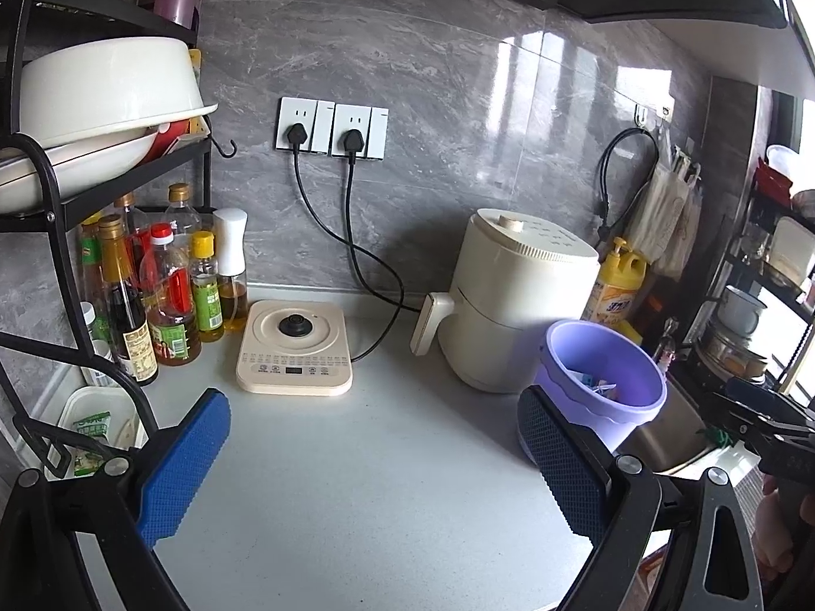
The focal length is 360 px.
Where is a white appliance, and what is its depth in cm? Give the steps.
Pixel: (295, 352)
Endpoints: (241, 346), (348, 350)
Apparent span = sqrt((348 - 241)^2 + (350 - 346)^2) = 107 px
Physical span ≈ 16.9 cm
Distance = focal length * physical span / apparent span = 360 * 16.9 / 107 = 56.9 cm
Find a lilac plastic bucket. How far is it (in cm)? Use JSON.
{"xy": [583, 347], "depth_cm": 48.0}
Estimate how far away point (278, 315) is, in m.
0.621
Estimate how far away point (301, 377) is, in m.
0.497
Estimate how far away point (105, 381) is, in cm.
40.3
